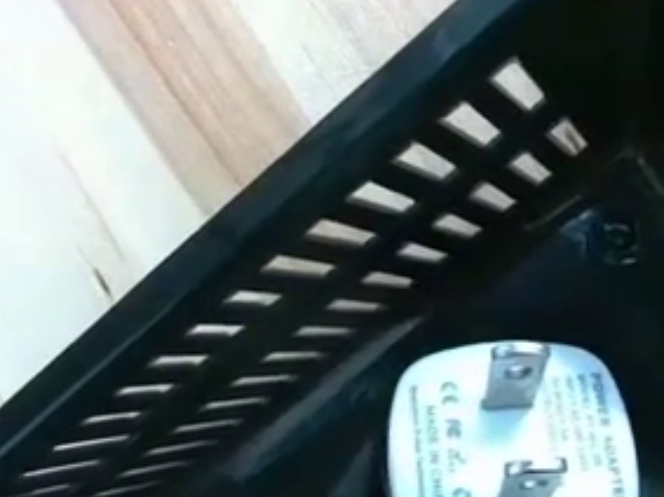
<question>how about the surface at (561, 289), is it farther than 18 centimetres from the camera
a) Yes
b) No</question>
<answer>b) No</answer>
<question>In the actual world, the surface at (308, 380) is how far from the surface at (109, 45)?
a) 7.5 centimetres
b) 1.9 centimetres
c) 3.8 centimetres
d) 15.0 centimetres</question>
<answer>a) 7.5 centimetres</answer>
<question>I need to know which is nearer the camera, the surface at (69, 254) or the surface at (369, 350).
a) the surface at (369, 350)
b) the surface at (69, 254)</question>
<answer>a) the surface at (369, 350)</answer>
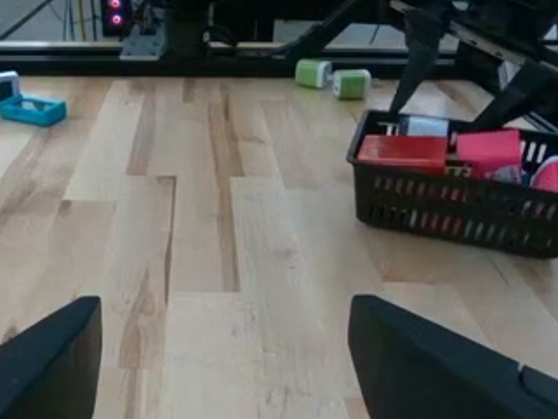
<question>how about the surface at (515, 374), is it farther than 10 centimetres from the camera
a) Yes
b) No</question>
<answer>b) No</answer>
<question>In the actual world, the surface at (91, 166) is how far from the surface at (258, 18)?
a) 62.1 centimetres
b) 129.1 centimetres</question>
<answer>a) 62.1 centimetres</answer>
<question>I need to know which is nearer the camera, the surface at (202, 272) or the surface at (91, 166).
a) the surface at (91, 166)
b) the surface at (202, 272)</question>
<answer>b) the surface at (202, 272)</answer>
